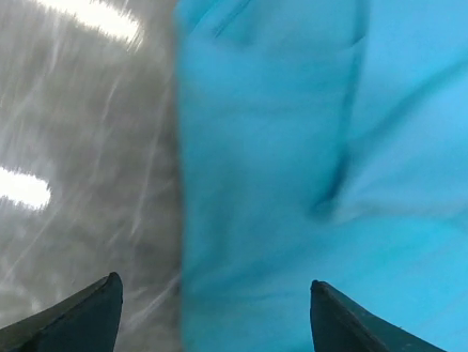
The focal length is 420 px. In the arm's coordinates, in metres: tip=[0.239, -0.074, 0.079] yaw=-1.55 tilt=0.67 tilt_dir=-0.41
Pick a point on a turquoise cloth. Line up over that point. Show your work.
Turquoise cloth: pixel (378, 127)
Going straight down, the gripper lands at: (179, 238)
Offset right in the image ≈ 0.098 m
Offset up in the image ≈ 0.054 m
Image right, in the arm's axes = (cos(yaw), sin(yaw)) = (cos(-1.55), sin(-1.55)) = (0.021, -1.000)
Image up, in the arm's axes = (-sin(yaw), cos(yaw)) = (1.000, 0.021)
Move = offset right × image right + offset up × image up = 0.098 × (0.021, -1.000) + 0.054 × (1.000, 0.021) = (0.056, -0.097) m
New position = tip + move = (0.239, -0.074) + (0.056, -0.097) = (0.295, -0.171) m
Length of the move = √(0.056² + (-0.097)²) = 0.112 m
Lined up before moving (within 0.02 m)? 0.112 ≥ 0.02, so no
